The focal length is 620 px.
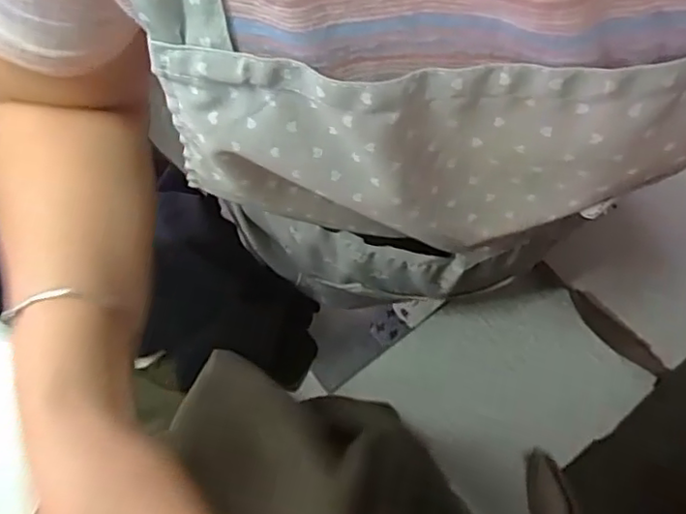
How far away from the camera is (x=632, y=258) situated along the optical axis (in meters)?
0.60

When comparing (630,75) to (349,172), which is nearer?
(630,75)

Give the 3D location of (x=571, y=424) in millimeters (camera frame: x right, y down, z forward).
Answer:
(198, 144, 584)

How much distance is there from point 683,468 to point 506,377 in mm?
157

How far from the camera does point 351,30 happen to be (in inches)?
8.32

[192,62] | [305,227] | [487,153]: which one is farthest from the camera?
[305,227]

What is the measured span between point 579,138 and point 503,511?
422mm

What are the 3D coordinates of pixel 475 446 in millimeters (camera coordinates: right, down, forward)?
(113, 162, 573)

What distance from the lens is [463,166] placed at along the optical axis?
0.848 feet

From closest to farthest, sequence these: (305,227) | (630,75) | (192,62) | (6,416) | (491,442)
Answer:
(630,75)
(192,62)
(305,227)
(491,442)
(6,416)

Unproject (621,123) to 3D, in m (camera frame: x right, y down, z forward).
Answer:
(0.093, -0.046, 0.215)

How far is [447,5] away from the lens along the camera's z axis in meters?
0.20

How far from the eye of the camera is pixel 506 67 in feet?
0.68

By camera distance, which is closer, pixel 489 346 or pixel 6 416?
pixel 489 346

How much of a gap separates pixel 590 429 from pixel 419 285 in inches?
9.31

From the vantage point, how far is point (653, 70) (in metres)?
0.20

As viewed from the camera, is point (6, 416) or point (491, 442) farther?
point (6, 416)

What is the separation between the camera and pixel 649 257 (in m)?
0.61

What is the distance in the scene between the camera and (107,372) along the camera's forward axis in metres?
0.24

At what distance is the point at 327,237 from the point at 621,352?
32.0cm

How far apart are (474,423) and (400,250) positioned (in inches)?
8.91

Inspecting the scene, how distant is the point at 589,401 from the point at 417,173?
1.361 feet

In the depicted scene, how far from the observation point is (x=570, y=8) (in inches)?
7.34
